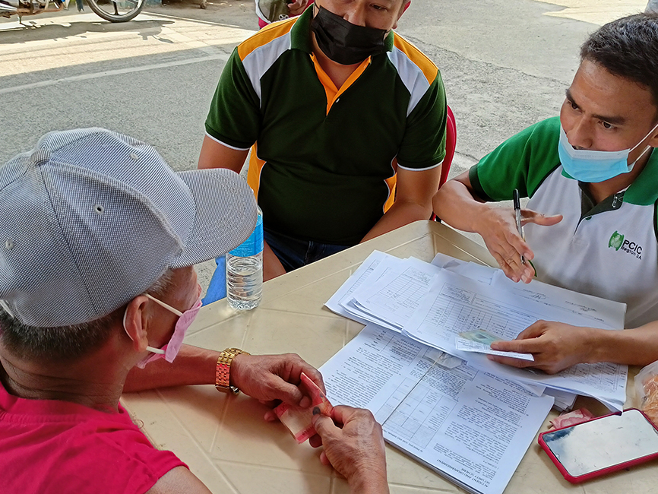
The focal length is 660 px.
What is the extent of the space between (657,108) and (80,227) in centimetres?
127

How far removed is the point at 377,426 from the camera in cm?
108

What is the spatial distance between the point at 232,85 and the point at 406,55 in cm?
52

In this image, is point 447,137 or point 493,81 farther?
point 493,81

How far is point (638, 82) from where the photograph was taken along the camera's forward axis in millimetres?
1453

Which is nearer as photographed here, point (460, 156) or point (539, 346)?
point (539, 346)

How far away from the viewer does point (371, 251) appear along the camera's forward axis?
1641mm

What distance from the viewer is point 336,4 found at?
1836 millimetres

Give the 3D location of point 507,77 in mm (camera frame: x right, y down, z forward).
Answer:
(1439, -1367, 5322)

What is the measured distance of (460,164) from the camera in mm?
3886

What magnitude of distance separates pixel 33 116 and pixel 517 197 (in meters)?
3.47

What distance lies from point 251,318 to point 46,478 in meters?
0.63

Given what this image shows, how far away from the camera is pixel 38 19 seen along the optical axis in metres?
5.96

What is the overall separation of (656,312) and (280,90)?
1.16 metres

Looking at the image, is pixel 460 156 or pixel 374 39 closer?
pixel 374 39

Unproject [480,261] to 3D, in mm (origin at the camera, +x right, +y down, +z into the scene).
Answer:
(380, 35, 1656)

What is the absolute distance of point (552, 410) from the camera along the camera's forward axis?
120 cm

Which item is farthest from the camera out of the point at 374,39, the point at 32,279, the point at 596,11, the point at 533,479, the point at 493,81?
the point at 596,11

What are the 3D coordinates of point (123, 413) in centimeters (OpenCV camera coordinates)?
(-33, 26, 103)

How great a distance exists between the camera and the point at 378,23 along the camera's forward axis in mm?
1850

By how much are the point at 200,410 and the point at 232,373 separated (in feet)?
0.27

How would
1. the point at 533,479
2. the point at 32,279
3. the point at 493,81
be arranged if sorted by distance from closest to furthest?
the point at 32,279
the point at 533,479
the point at 493,81

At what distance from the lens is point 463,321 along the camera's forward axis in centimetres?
139
